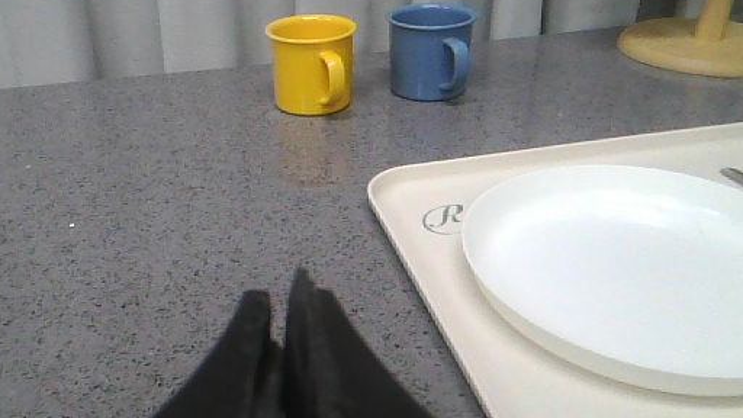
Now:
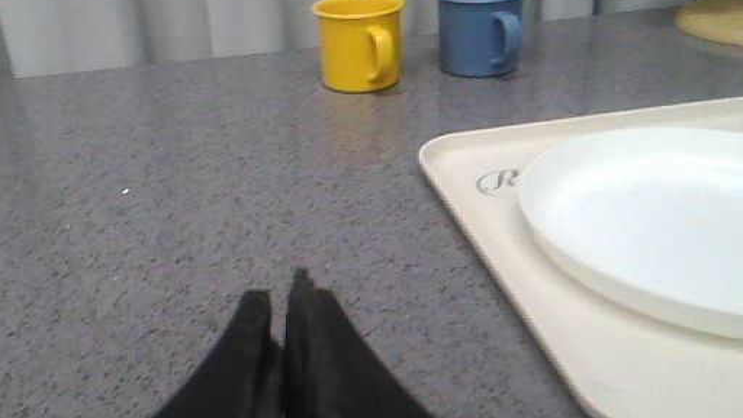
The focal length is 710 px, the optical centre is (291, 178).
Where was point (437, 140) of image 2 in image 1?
[386, 173]
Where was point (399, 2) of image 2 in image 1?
[352, 25]
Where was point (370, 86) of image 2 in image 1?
[322, 109]
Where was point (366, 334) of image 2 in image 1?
hidden
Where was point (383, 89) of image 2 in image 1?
[335, 112]
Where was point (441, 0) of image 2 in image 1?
[394, 24]
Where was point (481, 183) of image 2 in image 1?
[426, 219]
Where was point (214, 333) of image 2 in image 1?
[160, 387]
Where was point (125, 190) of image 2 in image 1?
[71, 224]
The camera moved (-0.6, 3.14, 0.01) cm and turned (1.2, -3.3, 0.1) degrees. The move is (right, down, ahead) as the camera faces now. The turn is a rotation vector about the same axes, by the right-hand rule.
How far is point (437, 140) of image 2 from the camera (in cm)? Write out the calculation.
Same point in image 1: (386, 173)
Lens distortion: small
Corrected for the turn = (386, 173) rotated by (-1.2, 3.3, -0.1) degrees = (428, 188)
Disparity in y = 188 − 140 = 48 px
Pixels from centre = 188 − 178 = 10 px
Depth = (focal length × move down − pixels from centre × move ahead) ÷ disparity = (710 × 3.14 − 10 × 0.01) ÷ 48 = (2229.4 − 0.1) ÷ 48 = 2229.3 ÷ 48 = 46.4 cm
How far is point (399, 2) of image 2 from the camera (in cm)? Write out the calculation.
Same point in image 1: (352, 25)
Lens distortion: small
Corrected for the turn = (352, 25) rotated by (-1.2, 3.3, -0.1) degrees = (393, 39)
Disparity in y = 39 − 2 = 37 px
Pixels from centre = 39 − 178 = -139 px
Depth = (focal length × move down − pixels from centre × move ahead) ÷ disparity = (710 × 3.14 − (-139) × 0.01) ÷ 37 = (2229.4 − (-1.39)) ÷ 37 = 2230.79 ÷ 37 = 60.3 cm
